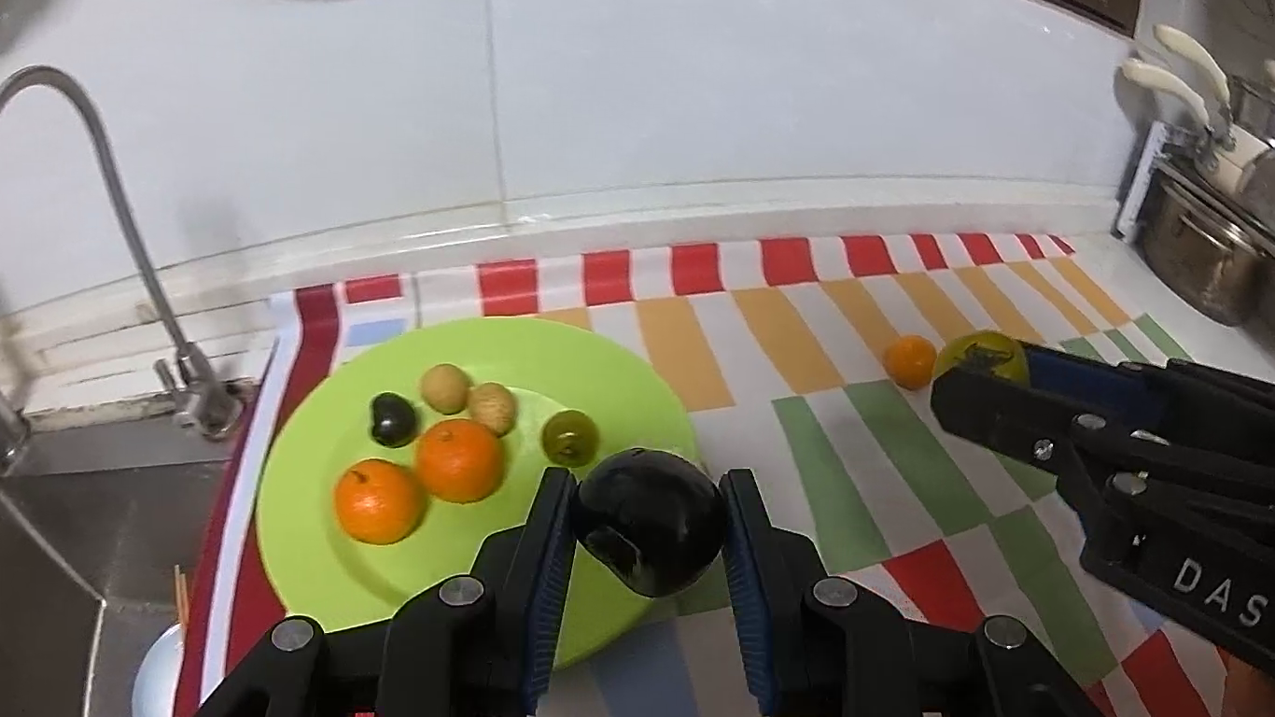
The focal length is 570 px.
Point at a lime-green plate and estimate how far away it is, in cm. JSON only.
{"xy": [334, 579], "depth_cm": 20.5}
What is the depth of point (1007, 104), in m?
0.417
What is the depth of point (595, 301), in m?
0.392
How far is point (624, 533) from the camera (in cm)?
10.0
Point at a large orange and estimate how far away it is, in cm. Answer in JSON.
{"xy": [458, 456], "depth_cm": 24.2}
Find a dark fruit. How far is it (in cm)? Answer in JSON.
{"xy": [645, 512], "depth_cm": 10.1}
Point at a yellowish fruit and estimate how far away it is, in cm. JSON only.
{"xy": [443, 385], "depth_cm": 28.7}
